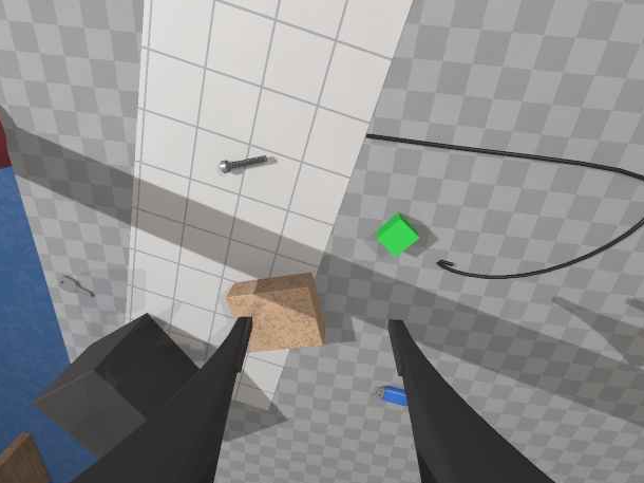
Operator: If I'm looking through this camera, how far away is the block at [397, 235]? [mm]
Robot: 316
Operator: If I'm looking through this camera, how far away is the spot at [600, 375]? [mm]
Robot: 381
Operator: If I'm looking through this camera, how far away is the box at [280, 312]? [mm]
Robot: 350
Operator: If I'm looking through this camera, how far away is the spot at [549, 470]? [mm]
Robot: 451
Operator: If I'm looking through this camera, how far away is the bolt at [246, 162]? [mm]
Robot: 312
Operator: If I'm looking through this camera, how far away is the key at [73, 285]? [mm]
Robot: 400
